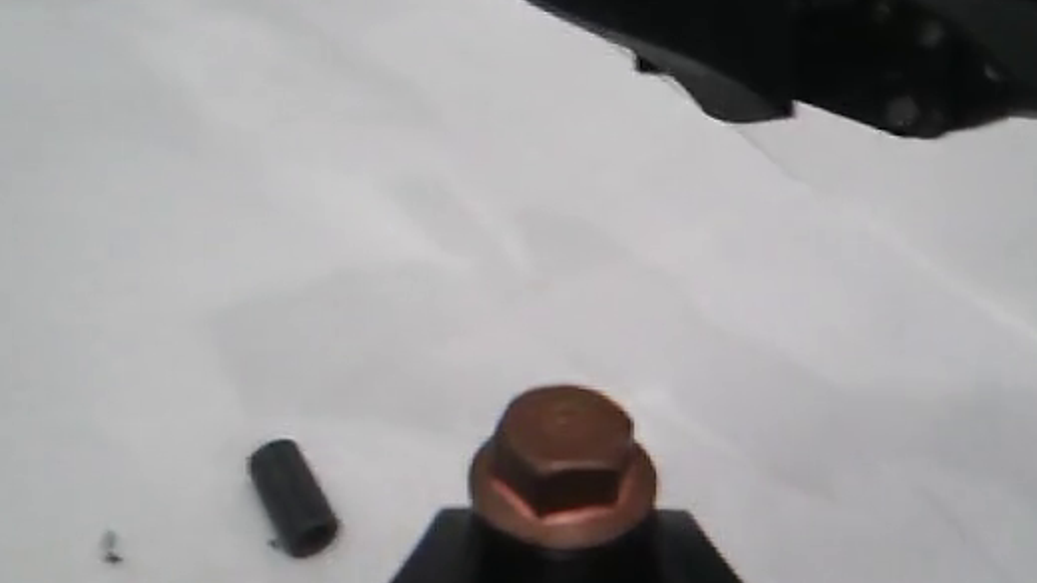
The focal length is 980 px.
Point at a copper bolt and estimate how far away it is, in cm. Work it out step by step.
Position in the image: (561, 476)
Opposite edges: (499, 428), (640, 522)
Apparent size = sqrt((640 - 499)**2 + (522 - 428)**2) = 169 px
Physical size ~ 1.7 cm
Depth = focal length * physical size / apparent size = 980 * 1.7 / 169 = 9.9 cm
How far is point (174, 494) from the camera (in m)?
0.293
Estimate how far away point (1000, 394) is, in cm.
56.7
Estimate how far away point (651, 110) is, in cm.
68.8
